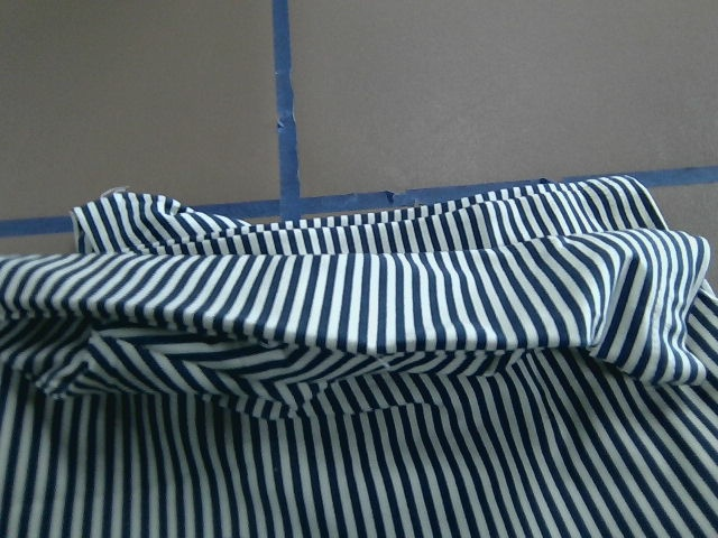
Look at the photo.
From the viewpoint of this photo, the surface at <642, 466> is 19 cm away.
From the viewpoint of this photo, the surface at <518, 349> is 18 cm away.
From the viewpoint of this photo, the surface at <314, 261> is 21 cm away.
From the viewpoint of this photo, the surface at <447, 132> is 27 cm away.
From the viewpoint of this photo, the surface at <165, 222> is 23 cm away.
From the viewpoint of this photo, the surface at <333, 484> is 19 cm away.
